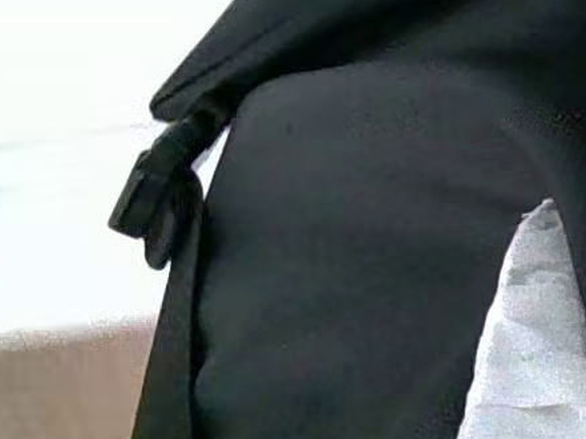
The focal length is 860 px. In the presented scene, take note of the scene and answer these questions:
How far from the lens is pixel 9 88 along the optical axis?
485 mm

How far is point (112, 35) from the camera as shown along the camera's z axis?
479 mm

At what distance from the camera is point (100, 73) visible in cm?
47.9

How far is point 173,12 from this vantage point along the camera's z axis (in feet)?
1.560

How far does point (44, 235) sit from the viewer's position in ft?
1.579

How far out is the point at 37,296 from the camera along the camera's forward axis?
0.481 metres

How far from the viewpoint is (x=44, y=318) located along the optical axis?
481 millimetres

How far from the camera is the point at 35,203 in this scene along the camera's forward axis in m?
0.482
